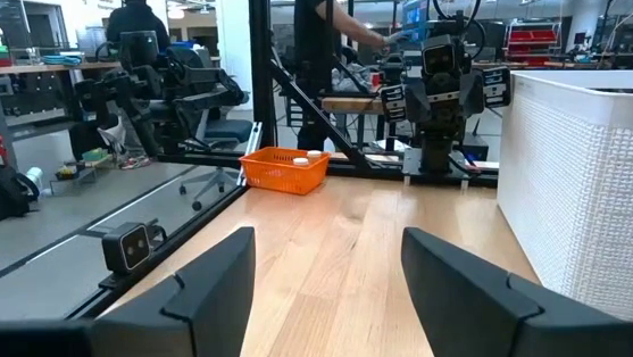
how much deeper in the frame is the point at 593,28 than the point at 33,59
Roughly 1.80 m.
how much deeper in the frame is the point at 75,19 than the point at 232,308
Roughly 4.24 m.
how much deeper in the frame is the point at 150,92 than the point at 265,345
Roughly 0.50 m.
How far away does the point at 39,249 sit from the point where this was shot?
Roughly 2.03 m.
